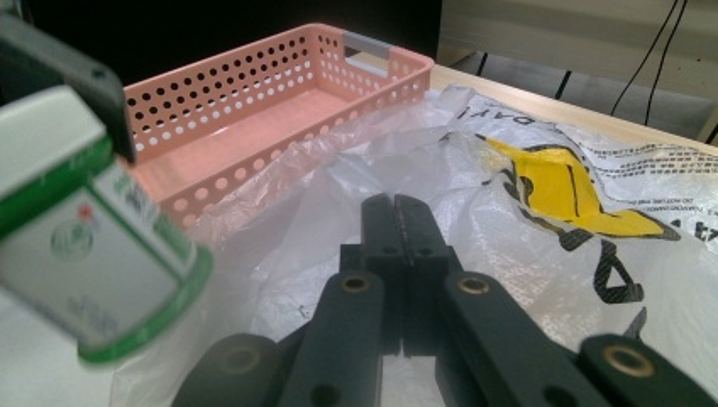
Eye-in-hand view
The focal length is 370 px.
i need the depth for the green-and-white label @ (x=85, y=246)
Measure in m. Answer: The depth is 0.076 m.
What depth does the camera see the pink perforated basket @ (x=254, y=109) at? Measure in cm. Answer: Approximately 46.6 cm.
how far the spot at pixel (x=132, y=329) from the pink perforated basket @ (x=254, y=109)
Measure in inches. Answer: Looks like 16.3 in.
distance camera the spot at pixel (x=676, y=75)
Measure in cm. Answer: 115.1 cm.
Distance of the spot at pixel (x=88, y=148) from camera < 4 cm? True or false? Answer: false
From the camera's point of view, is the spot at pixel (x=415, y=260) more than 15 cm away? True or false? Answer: false
